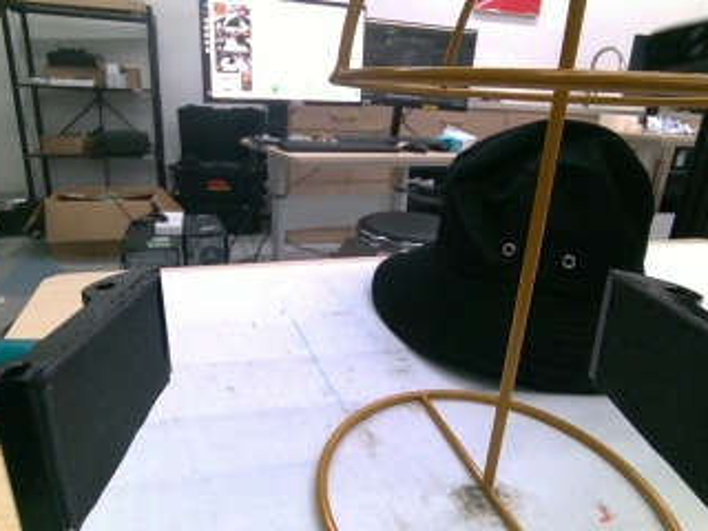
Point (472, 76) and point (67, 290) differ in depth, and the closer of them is point (472, 76).
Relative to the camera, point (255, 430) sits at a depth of 26.2 centimetres.
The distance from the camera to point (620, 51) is 335.0 centimetres.
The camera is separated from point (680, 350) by 7.9 centimetres.
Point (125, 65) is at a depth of 290.5 centimetres.
